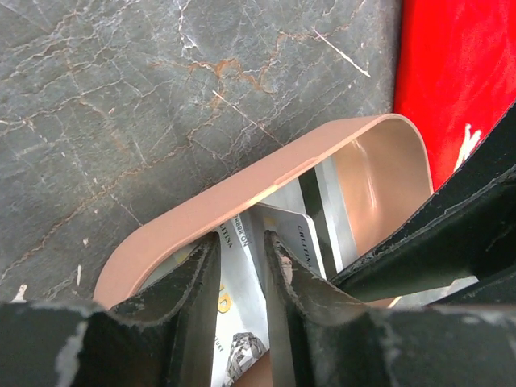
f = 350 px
Give the lateral move that would center the gripper on the red cloth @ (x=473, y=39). Roughly is fine. Right by 223mm
Given the gripper's current pointing direction, how far ahead of the fingertips is the red cloth? Roughly is fine. 244mm
